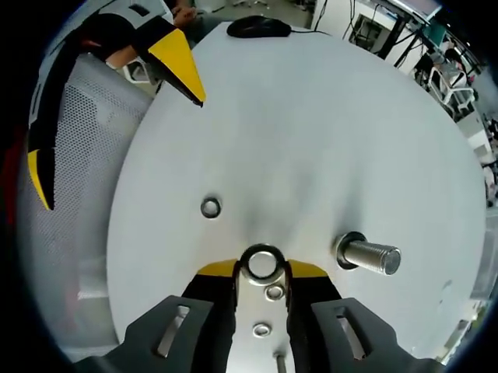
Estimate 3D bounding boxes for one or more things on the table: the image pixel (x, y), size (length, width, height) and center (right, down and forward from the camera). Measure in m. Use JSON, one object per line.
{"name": "silver metal bolt", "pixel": [352, 250], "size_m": [0.033, 0.027, 0.066], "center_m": [0.084, 0.051, 0.096]}

